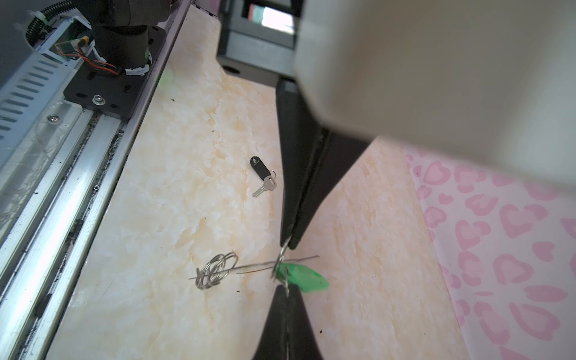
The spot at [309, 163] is 237 mm above the table.
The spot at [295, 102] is 251 mm above the table.
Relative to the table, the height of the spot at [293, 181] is 227 mm.
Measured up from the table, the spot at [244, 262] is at 0 mm.
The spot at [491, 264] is 94 mm above the table.
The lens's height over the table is 298 mm.
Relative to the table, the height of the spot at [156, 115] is 0 mm.
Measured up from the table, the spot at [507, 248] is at 132 mm.
